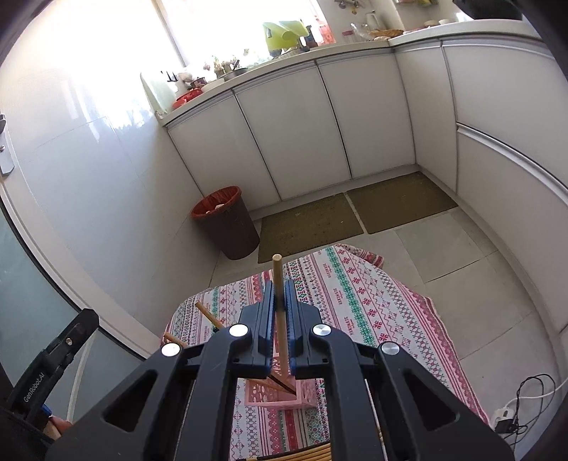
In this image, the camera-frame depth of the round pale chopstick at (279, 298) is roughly 115 mm.
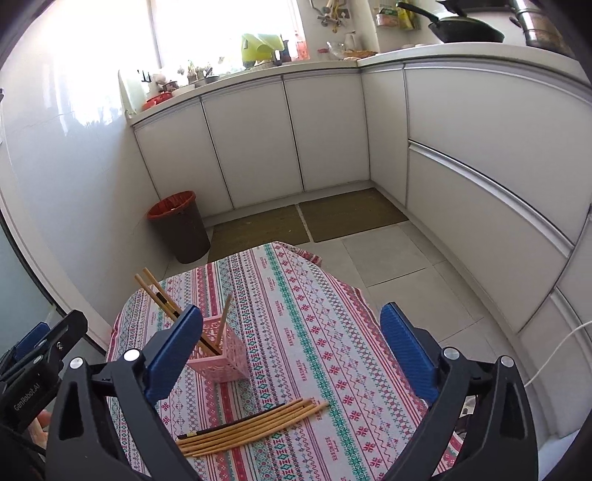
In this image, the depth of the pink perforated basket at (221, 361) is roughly 269 mm.
